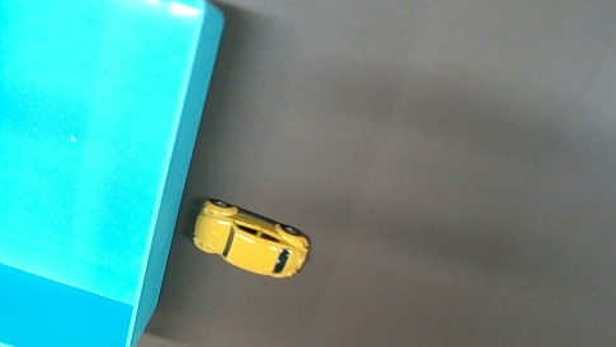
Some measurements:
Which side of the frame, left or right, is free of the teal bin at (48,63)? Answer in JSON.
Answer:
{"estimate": "right"}
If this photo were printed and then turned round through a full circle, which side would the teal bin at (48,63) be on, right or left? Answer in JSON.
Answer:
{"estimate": "left"}
